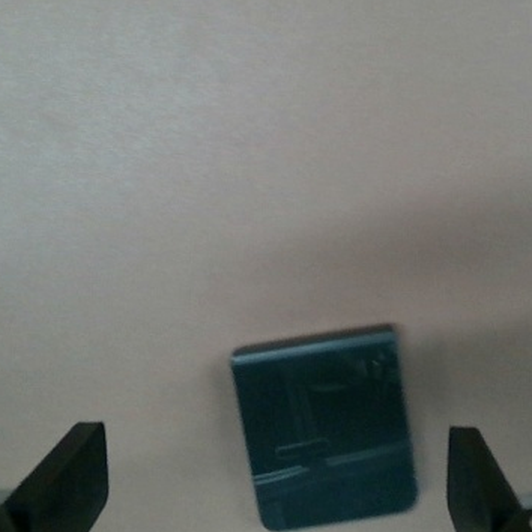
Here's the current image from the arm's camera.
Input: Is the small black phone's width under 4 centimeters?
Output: No
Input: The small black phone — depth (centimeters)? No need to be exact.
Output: 25
